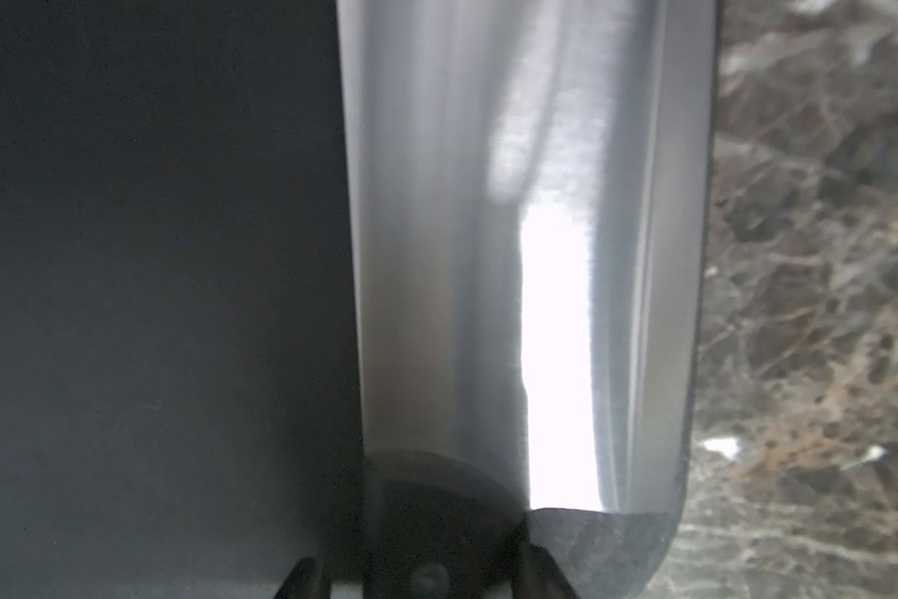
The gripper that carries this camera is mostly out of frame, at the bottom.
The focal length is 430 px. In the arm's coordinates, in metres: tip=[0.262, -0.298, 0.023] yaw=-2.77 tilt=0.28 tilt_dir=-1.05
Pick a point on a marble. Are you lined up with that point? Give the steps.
Marble: pixel (836, 596)
Spot straight below the gripper: (414, 546)
Error right in the image ~ 0.101 m
Error up in the image ~ -0.009 m
Image right, in the arm's axes = (cos(yaw), sin(yaw)) = (cos(-2.77), sin(-2.77)) = (-0.932, -0.363)
Image up, in the arm's axes = (-sin(yaw), cos(yaw)) = (0.363, -0.932)
Move = error right * image right + error up * image up = 0.101 * (-0.932, -0.363) + (-0.009) * (0.363, -0.932) = (-0.097, -0.028) m
Goal = tip + move = (0.262, -0.298) + (-0.097, -0.028) = (0.165, -0.326) m
Distance to move = sqrt((-0.097)**2 + (-0.028)**2) = 0.101 m
Lined up (within 0.02 m)? 0.101 >= 0.02, so no
